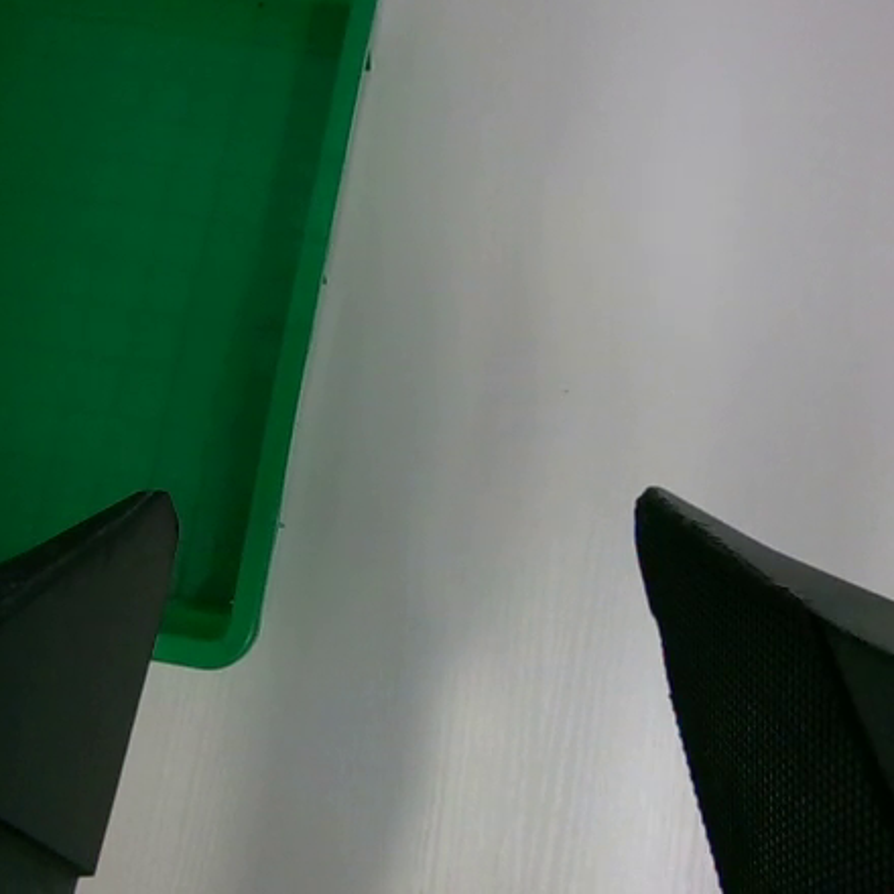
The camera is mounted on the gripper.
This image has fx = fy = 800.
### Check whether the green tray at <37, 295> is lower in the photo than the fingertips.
No.

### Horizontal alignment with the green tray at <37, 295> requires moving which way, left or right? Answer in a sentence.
To grasp the green tray at <37, 295>, the jaws have to slide left.

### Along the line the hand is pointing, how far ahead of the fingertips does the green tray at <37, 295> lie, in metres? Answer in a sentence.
Ignoring sideways offset, the green tray at <37, 295> is ahead of the fingertips along the gripper's pointing direction by 0.223 m.

